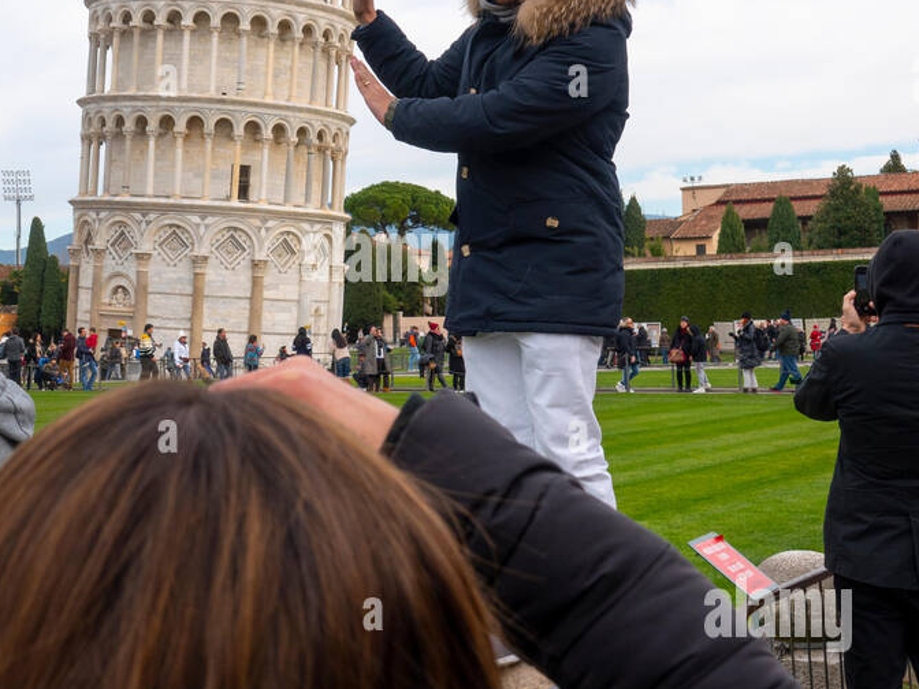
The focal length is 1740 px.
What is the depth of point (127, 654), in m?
1.781
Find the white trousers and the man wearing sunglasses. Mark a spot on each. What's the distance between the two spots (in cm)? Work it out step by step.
White trousers: pixel (543, 398), depth ≈ 429.8 cm
Man wearing sunglasses: pixel (523, 163), depth ≈ 435.3 cm
Gap across the image ≈ 58.9 cm
Depth gap = 435.3 − 429.8 = 5.5 cm
Total distance = √(gap across the image² + depth gap²) = √(58.9² + 5.5²) = 59.2 cm
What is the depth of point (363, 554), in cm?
183.1
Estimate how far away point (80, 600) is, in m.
1.806
